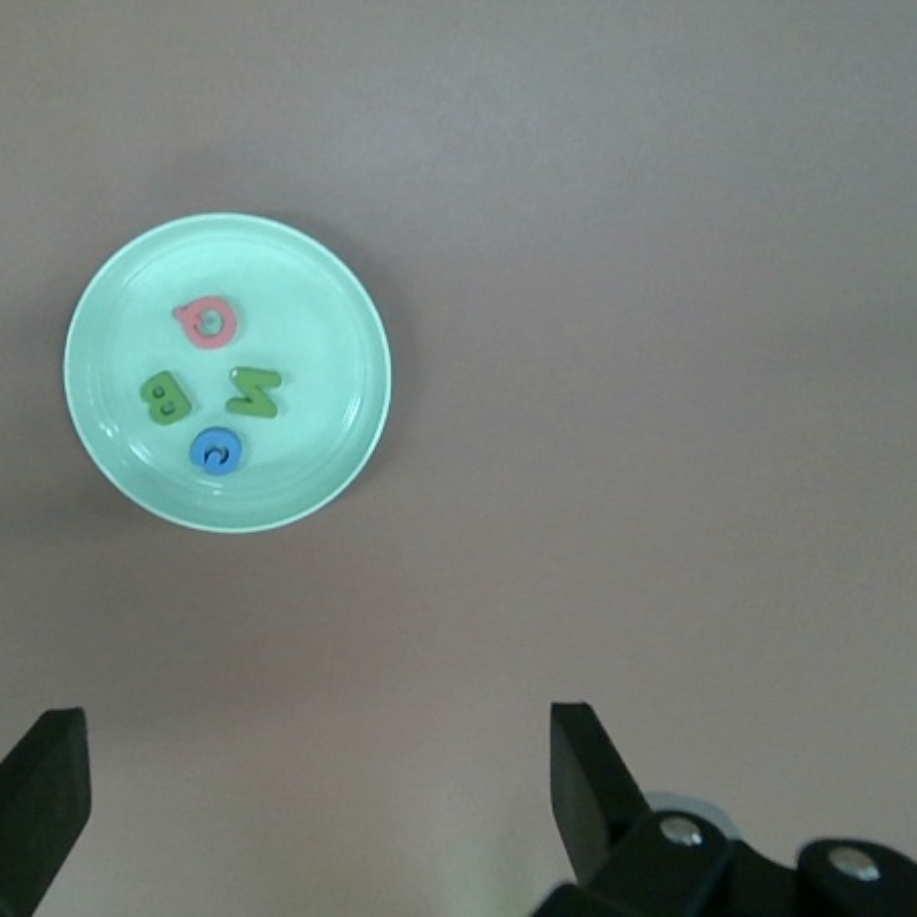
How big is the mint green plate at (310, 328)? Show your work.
Real span: about 19.7 cm
Edge pixels: (65, 373), (389, 373)
Span in pixels = 389 - 65 = 324 px
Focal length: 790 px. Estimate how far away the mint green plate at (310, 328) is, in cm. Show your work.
Depth = focal length * real span / span in pixels = 790 * 19.7 / 324 = 48.0 cm
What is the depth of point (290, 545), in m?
0.537
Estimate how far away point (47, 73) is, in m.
0.451
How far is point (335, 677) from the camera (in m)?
0.565
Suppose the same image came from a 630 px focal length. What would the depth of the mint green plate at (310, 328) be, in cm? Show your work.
Depth = focal length * real span / span in pixels = 630 * 19.7 / 324 = 38.3 cm
